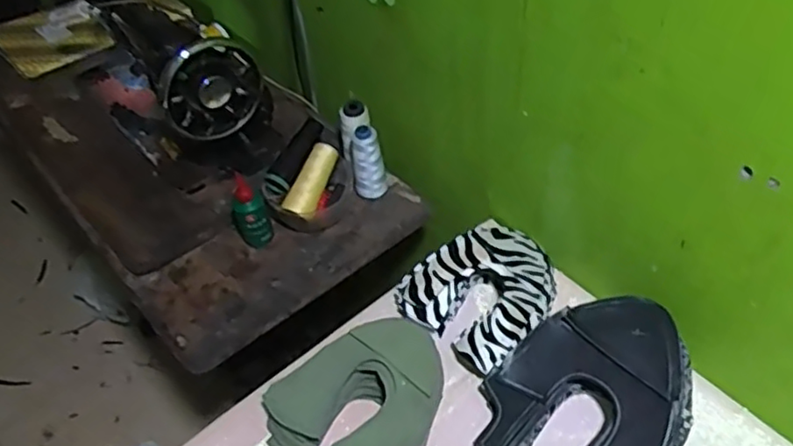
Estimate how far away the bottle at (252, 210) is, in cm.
85.3
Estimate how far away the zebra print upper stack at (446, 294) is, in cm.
79.4
